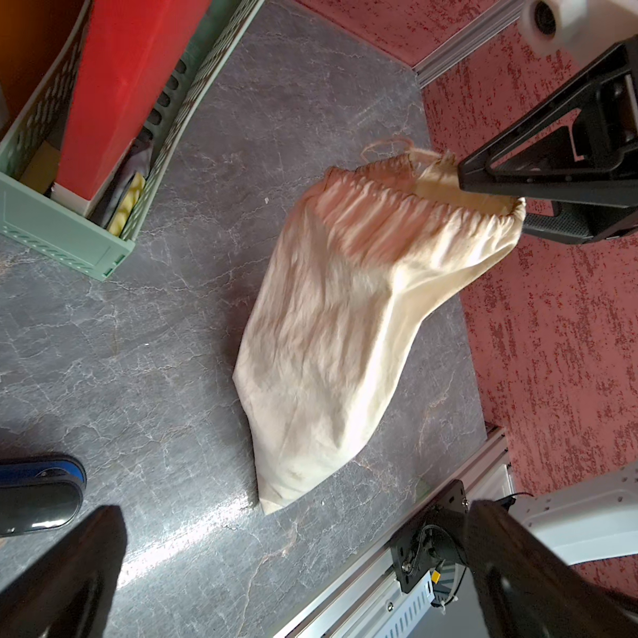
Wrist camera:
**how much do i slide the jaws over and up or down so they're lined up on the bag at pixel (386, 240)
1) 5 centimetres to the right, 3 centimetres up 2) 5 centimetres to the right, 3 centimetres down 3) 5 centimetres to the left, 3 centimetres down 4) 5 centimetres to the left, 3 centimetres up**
1

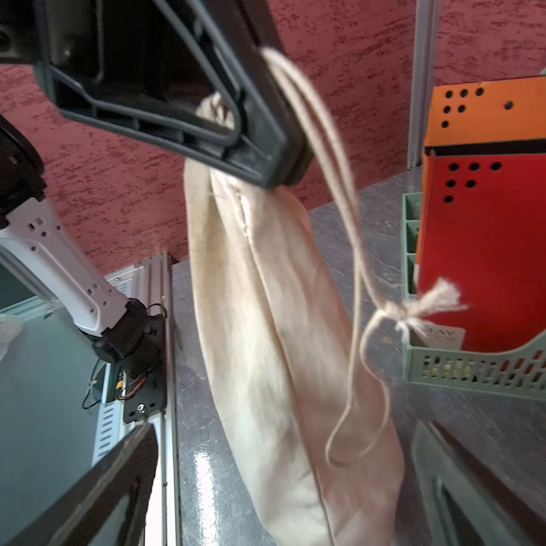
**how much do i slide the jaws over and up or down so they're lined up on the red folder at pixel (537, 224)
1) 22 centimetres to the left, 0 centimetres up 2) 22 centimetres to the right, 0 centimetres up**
2

